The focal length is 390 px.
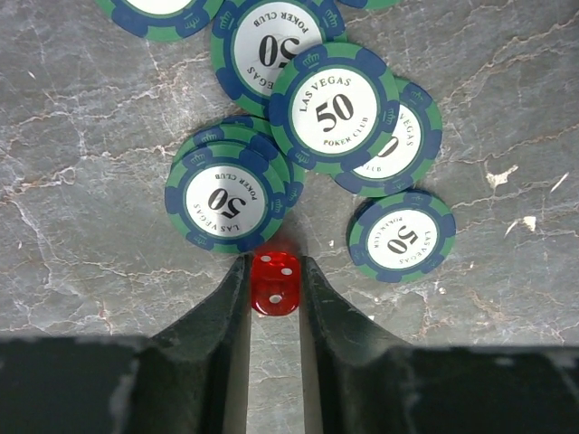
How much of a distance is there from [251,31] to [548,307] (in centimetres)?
16.5

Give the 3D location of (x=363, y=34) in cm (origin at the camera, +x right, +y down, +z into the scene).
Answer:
(2.2, -5.4, 11.5)

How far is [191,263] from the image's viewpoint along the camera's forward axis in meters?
0.15

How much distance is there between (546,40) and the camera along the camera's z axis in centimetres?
11.8

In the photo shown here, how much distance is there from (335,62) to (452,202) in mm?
68

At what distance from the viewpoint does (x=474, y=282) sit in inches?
6.37

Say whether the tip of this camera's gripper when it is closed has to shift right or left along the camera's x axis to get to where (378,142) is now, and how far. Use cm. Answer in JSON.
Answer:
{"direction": "right", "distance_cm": 3.3}

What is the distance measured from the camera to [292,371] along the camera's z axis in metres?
0.18

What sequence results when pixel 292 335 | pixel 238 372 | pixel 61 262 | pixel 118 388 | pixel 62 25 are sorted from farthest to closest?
pixel 292 335, pixel 61 262, pixel 62 25, pixel 238 372, pixel 118 388

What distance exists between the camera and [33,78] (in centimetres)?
11.7

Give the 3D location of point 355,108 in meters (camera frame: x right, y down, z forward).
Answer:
(0.020, -0.033, 0.119)

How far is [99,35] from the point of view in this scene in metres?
0.11

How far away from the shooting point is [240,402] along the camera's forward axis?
3.13 inches

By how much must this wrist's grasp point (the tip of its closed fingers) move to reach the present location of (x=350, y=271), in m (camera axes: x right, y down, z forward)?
(0.029, 0.003, 0.007)

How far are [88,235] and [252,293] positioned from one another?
0.07m

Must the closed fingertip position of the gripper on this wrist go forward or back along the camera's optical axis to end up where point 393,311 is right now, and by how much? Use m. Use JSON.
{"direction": "forward", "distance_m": 0.019}

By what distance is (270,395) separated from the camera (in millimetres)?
191

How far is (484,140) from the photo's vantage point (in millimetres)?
133

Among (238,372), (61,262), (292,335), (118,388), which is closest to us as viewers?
(118,388)

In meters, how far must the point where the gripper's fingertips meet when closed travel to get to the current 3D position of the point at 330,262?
0.02

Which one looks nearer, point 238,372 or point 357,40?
point 238,372

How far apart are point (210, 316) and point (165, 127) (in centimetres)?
6.7

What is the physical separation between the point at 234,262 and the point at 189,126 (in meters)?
0.05

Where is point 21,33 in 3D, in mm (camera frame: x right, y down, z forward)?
(-78, -53, 111)

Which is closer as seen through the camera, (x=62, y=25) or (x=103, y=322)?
(x=62, y=25)

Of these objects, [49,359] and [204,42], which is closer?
[49,359]

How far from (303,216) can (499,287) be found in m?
0.09
